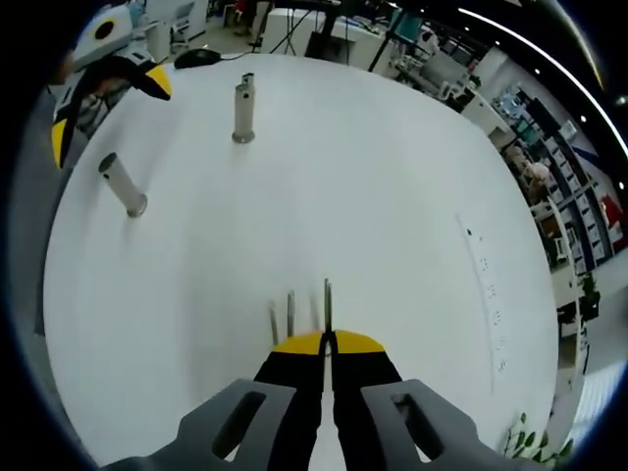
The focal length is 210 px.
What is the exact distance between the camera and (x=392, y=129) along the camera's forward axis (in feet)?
0.983

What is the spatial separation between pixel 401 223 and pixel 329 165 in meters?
0.102

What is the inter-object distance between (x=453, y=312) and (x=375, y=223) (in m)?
0.138

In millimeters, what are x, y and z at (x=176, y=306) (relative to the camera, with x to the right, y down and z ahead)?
(-111, 50, 122)

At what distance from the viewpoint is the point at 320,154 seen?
0.222 meters

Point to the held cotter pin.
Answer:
[326,295]

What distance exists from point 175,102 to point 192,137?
11.5 cm

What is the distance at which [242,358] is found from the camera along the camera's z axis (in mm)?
124

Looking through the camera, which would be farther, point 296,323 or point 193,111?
point 193,111

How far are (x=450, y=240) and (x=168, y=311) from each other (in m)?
0.310

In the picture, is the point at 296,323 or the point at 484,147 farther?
the point at 484,147

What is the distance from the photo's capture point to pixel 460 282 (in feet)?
0.699

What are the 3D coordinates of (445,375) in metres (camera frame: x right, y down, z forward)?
(0.131, 0.145, 0.160)

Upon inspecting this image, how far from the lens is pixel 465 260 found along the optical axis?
231 mm

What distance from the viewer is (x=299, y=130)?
0.230 m

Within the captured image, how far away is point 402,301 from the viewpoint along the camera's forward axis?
179 millimetres

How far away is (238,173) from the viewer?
18.2 centimetres

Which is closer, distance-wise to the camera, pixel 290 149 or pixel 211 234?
pixel 211 234
